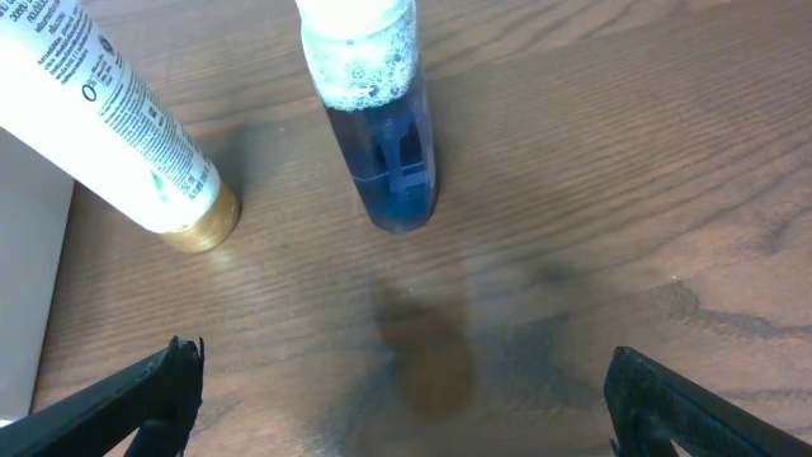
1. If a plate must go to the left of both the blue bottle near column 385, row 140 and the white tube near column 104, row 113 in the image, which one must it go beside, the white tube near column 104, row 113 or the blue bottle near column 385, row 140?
The white tube.
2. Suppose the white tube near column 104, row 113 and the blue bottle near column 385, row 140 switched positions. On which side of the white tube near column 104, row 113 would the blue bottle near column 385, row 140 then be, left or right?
Left.
